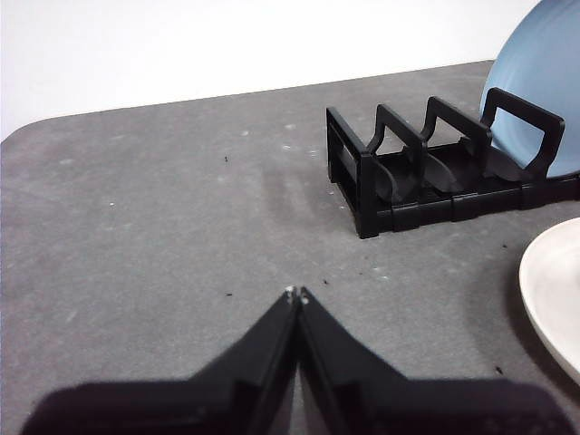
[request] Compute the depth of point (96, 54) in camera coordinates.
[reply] Estimated at 27.0 inches.
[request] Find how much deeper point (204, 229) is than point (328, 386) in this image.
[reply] Around 12.1 inches, I think.
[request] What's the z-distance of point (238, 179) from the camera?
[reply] Roughly 18.2 inches.
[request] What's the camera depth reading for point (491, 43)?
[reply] That's 31.1 inches.
